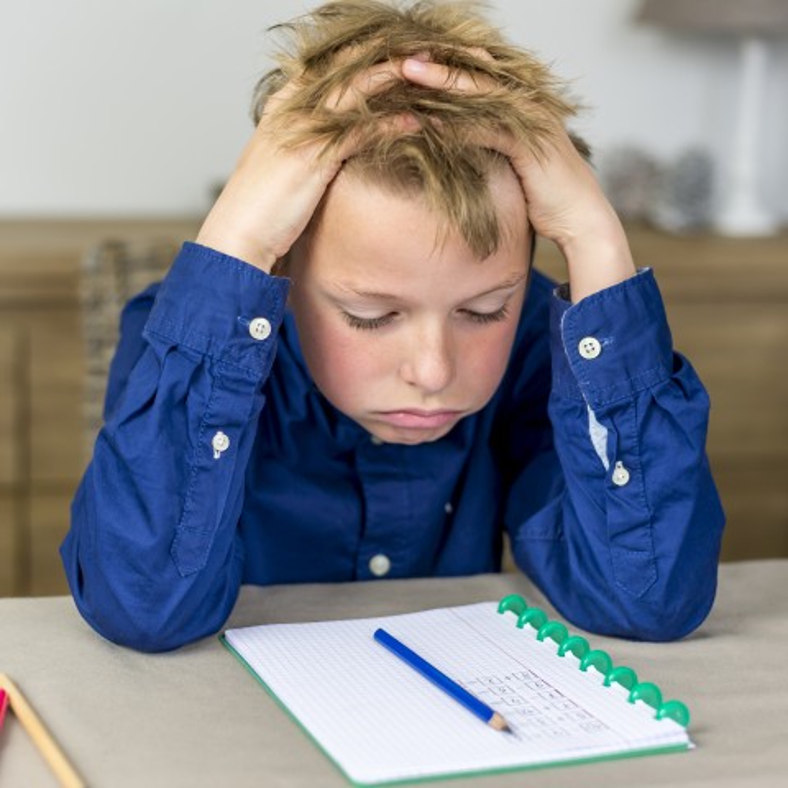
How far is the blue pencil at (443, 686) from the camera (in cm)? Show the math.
Opposite edges: (374, 632), (511, 733)
Physical size parallel to the image plane ≈ 7.1 cm
Size in pixels = √((511 − 374)² + (733 − 632)²) = 170 px
Focal length ≈ 2280 px
Depth = focal length × physical size ÷ size in pixels = 2280 × 7.1 ÷ 170 = 95.2 cm
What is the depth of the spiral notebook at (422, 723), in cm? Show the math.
Opposite edges: (225, 632), (690, 746)
Physical size parallel to the image plane ≈ 19.7 cm
Size in pixels = √((690 − 225)² + (746 − 632)²) = 479 px
Depth = focal length × physical size ÷ size in pixels = 2280 × 19.7 ÷ 479 = 93.8 cm
